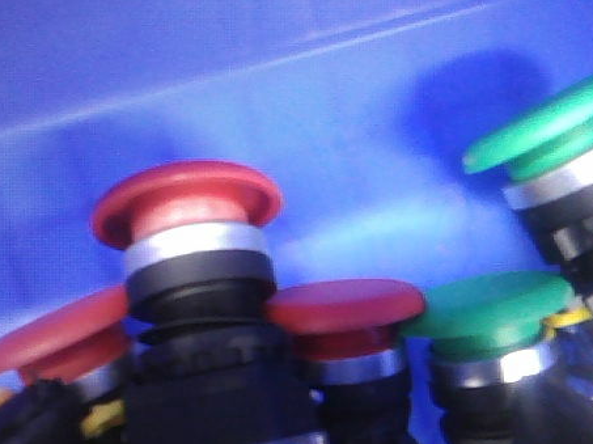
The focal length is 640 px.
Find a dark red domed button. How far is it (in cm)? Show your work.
Location: (187, 191)
Endpoints: (94, 214), (275, 185)
Size in the image = √((275 − 94)² + (214 − 185)²) = 183 px
Real size ≈ 3.5 cm
Depth = focal length × real size ÷ size in the image = 640 × 3.5 ÷ 183 = 12.2 cm
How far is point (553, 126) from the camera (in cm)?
13.4
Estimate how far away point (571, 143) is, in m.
0.138
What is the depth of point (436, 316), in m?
0.137
